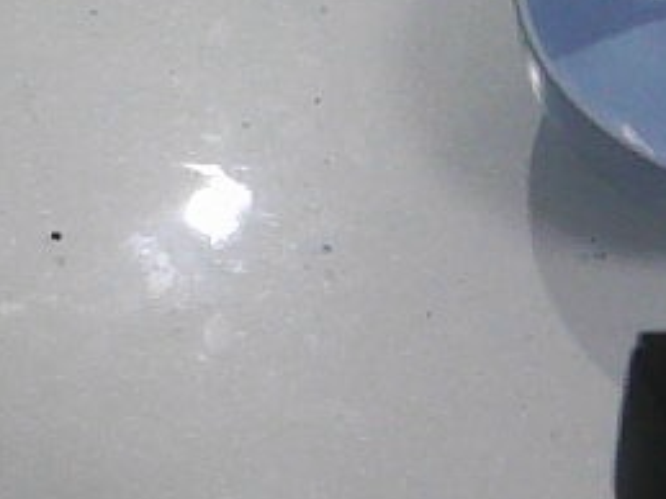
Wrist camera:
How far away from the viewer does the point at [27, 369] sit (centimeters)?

34.4

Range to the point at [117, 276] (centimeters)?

35.7

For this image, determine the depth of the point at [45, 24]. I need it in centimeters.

40.0

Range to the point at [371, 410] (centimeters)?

33.9

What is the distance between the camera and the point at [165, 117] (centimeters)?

38.3

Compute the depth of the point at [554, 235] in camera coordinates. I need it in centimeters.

36.4

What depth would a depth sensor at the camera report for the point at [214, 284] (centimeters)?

35.6

